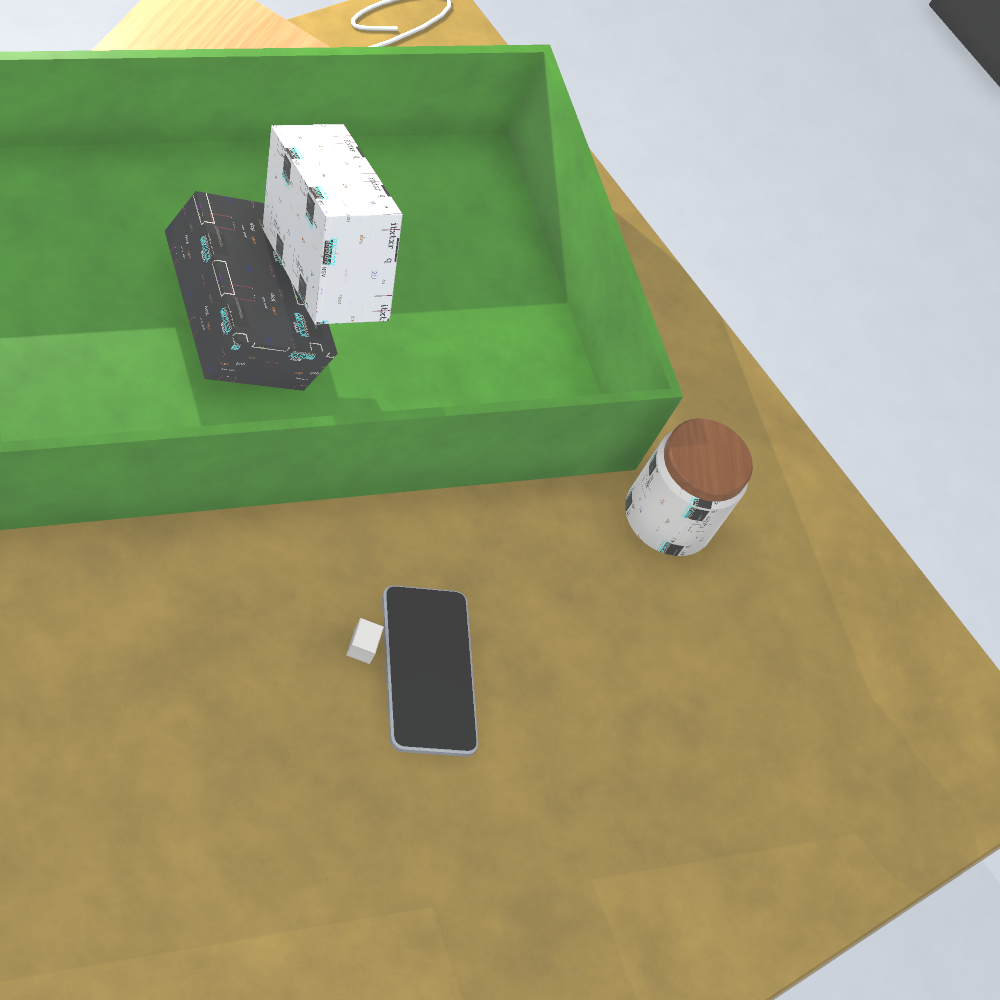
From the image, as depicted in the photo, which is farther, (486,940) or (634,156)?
(634,156)

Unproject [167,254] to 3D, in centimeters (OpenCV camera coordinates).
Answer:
(-29.7, -21.9, 209.8)

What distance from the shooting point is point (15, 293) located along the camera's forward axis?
2025 millimetres

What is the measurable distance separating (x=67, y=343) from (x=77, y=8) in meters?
1.386

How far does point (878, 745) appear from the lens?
2.056 m

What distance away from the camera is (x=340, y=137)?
6.576 feet

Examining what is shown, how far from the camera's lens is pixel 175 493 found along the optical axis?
1932mm

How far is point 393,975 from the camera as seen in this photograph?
1.803 metres

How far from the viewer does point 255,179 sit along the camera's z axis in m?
2.174

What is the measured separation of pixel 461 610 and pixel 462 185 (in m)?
0.473

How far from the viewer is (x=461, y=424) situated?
1.969 meters

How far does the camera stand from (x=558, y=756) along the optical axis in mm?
1951

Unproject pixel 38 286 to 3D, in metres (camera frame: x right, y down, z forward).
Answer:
(-0.400, -0.185, 2.037)

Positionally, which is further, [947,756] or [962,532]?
[962,532]

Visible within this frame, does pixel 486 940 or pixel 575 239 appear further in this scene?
pixel 575 239

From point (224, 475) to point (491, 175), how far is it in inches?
19.56

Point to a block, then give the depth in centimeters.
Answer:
[365,641], 192.8 centimeters

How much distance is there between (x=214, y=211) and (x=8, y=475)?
1.099ft

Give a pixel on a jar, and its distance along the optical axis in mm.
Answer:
[689, 487], 2012 mm
